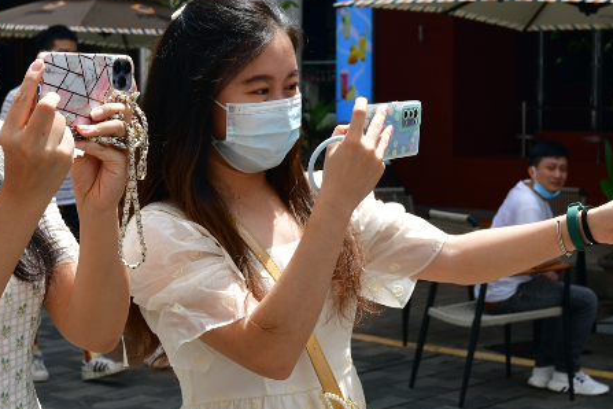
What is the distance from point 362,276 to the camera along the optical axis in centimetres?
243

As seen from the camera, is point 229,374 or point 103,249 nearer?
point 103,249

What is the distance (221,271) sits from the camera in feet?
7.05

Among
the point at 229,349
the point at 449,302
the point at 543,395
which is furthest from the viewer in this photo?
the point at 449,302

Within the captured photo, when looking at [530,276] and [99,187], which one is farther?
[530,276]

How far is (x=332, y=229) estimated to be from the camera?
1968 mm

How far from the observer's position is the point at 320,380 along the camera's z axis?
7.27ft

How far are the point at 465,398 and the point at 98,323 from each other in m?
4.52

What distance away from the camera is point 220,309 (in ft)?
6.86

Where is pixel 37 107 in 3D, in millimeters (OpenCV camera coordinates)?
(-378, -136, 1487)

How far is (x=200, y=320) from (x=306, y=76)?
12.5 meters

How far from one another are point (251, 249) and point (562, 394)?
14.6 feet

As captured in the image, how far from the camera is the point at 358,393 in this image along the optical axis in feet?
7.59

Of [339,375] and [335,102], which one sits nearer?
[339,375]

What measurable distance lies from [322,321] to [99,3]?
766 cm

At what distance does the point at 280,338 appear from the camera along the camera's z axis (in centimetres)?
201

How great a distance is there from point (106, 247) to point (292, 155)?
792 millimetres

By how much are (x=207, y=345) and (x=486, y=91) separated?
11.8 m

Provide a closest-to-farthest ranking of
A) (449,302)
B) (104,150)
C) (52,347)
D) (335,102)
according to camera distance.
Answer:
(104,150) < (52,347) < (449,302) < (335,102)

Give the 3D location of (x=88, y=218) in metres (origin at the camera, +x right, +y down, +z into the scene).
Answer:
(-0.37, 0.02, 1.79)

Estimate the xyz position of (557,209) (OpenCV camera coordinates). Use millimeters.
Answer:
(1613, 30, 6939)

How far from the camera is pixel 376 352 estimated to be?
731 centimetres

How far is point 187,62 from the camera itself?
2268mm
